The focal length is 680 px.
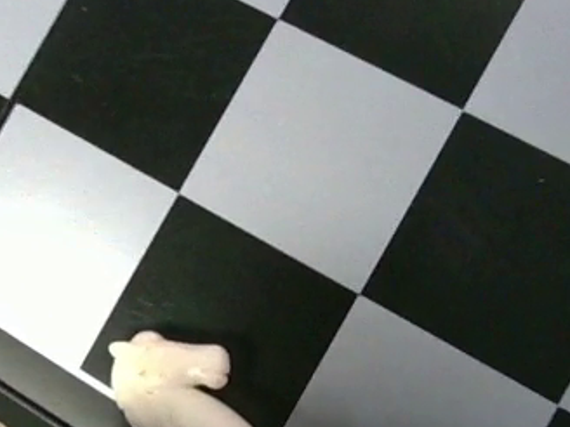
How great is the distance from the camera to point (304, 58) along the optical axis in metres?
0.107

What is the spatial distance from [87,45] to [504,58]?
6.5 centimetres

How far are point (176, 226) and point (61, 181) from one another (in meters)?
0.020

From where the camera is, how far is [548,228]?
0.102 meters

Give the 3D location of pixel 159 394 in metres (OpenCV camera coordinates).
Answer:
(-0.018, 0.026, 0.094)

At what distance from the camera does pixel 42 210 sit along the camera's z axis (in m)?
0.106

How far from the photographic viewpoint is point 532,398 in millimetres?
100

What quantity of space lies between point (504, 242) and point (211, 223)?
0.043 metres

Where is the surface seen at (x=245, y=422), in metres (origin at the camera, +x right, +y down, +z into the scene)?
(-0.006, 0.029, 0.094)

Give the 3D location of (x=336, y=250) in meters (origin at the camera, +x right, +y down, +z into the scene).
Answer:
(0.007, 0.006, 0.103)

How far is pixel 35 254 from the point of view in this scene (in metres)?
0.105

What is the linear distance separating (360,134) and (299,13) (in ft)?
0.071

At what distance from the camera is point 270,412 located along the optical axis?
10.1 centimetres

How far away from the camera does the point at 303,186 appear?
0.105 meters

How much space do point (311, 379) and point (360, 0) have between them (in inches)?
2.31

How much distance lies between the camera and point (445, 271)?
10.2 centimetres

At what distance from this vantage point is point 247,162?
106 mm

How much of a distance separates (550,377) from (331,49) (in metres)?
0.058
